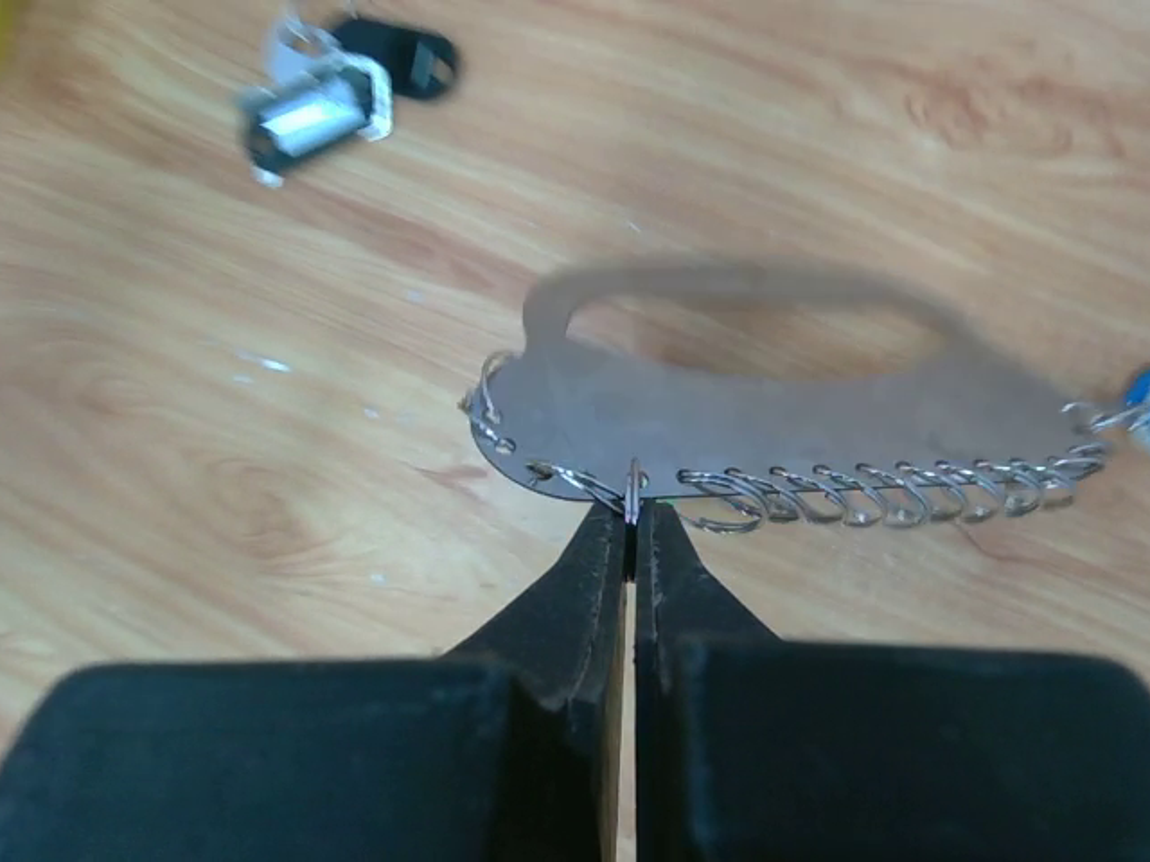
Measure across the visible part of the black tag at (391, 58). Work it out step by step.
Real size: about 3.8 cm
Edge pixels: (341, 47), (457, 73)
Size in pixels = sqrt((457 - 341)^2 + (73 - 47)^2) = 119 px
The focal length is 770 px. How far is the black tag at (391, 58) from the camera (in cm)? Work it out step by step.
Depth = focal length * real size / size in pixels = 770 * 3.8 / 119 = 24.6 cm
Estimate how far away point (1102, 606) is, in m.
0.22
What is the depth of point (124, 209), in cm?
26.4
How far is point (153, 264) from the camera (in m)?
0.26
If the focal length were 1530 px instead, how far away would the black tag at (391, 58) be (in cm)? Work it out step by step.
Depth = focal length * real size / size in pixels = 1530 * 3.8 / 119 = 48.9 cm
